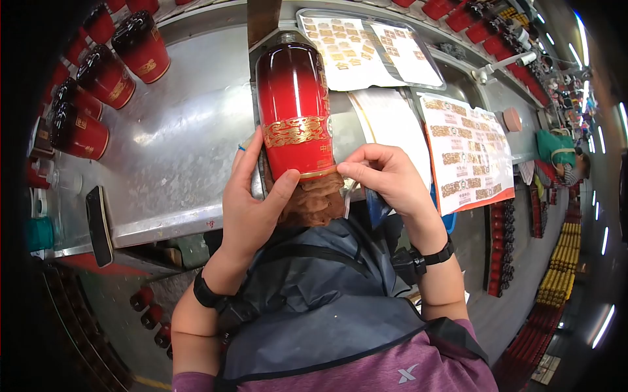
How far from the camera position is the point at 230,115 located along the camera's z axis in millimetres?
283

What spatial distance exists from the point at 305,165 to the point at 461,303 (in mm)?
359

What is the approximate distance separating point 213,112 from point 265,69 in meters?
0.149

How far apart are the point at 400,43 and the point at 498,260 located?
6.450 ft

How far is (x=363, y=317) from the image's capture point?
211 mm

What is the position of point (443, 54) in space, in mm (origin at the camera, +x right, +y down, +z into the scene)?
(378, -482, 464)

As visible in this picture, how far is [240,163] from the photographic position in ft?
0.677

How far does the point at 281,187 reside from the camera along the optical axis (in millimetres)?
200

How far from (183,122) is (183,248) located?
0.792 meters

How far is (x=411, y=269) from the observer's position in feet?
0.859

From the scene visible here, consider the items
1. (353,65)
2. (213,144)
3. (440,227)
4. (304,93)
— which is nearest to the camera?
(304,93)

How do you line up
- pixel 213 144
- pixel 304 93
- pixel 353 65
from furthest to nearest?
pixel 353 65 > pixel 213 144 > pixel 304 93

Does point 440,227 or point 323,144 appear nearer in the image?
point 323,144

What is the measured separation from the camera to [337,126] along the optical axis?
1.124ft

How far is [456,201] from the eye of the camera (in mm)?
407

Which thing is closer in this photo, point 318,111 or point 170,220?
point 318,111

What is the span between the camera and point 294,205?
0.855 ft

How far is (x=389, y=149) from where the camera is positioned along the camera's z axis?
0.780 feet

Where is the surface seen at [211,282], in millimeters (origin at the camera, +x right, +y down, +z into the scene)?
(-150, 107, 208)

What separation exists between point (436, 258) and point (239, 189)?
0.900 ft

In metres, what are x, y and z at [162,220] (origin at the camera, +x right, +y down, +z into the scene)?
(-0.269, 0.036, 0.239)

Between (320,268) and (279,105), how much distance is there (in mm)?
252

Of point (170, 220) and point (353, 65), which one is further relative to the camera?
point (353, 65)
